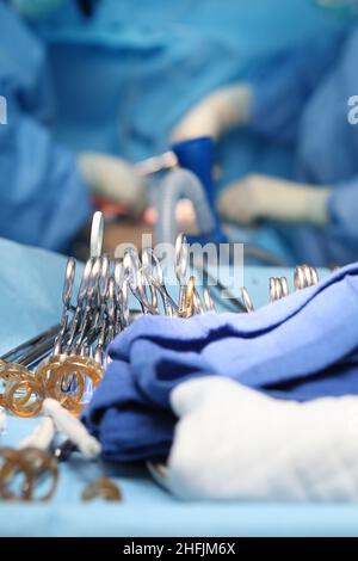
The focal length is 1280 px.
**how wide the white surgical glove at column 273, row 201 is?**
8 centimetres.

